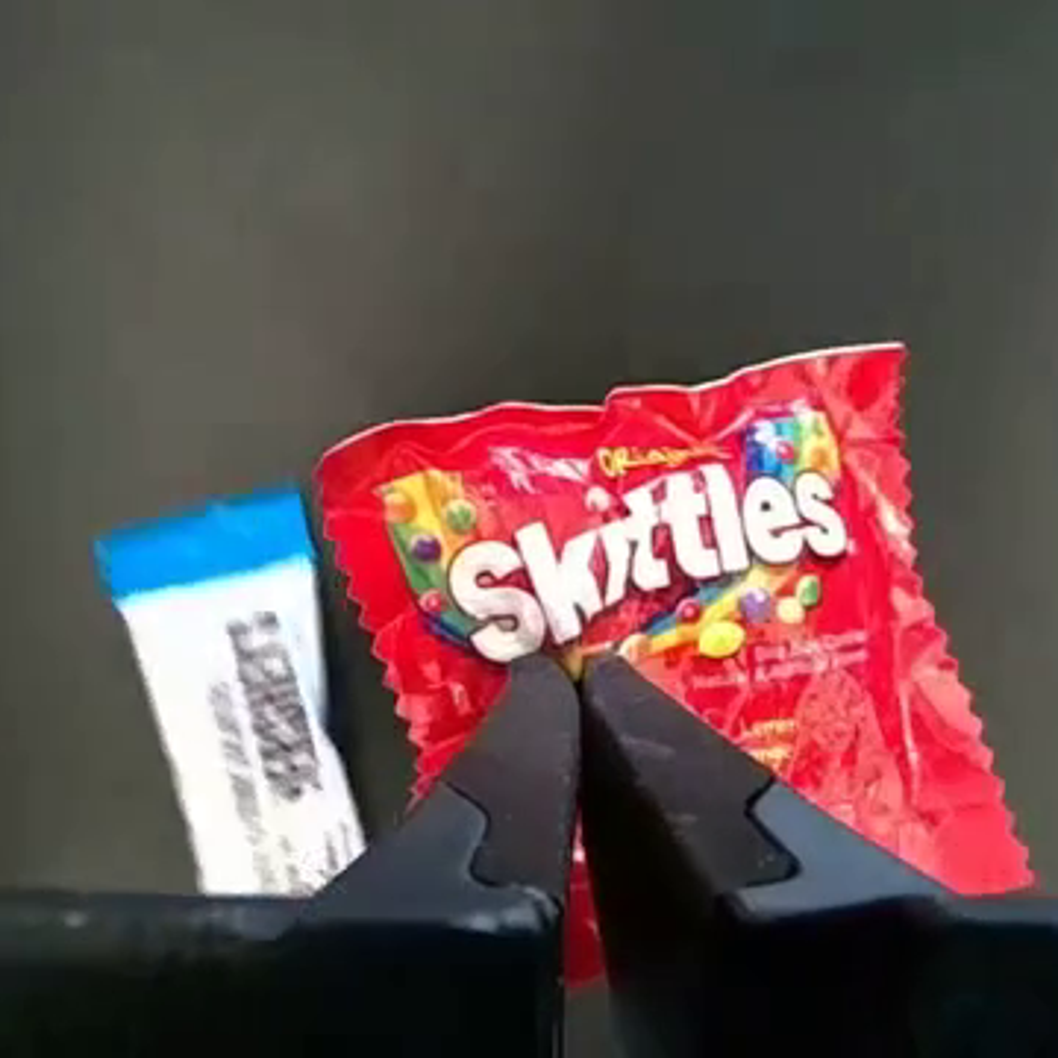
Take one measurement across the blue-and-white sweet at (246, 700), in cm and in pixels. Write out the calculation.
True size ≈ 2.7 cm
Endpoints: (157, 718), (324, 685)
Apparent size = √((324 - 157)² + (718 - 685)²) = 170 px
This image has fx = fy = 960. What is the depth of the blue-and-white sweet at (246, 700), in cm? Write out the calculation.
Distance = focal length · true size / apparent size = 960 · 2.7 / 170 = 15.2 cm
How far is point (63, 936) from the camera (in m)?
0.035
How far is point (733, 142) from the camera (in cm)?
16.3
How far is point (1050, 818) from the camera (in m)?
0.174
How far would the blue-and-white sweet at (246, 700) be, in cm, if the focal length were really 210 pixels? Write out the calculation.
Distance = focal length · true size / apparent size = 210 · 2.7 / 170 = 3.3 cm
